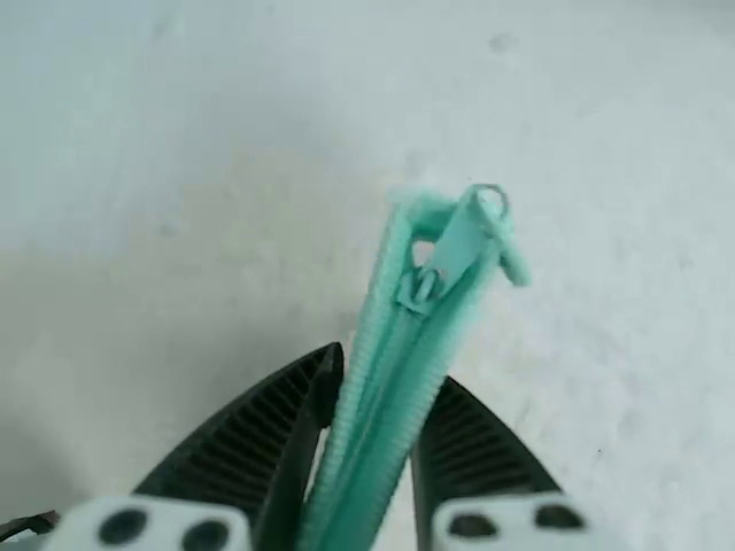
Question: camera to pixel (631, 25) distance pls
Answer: about 0.282m

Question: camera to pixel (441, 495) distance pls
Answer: about 0.086m

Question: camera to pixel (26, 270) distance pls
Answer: about 0.291m

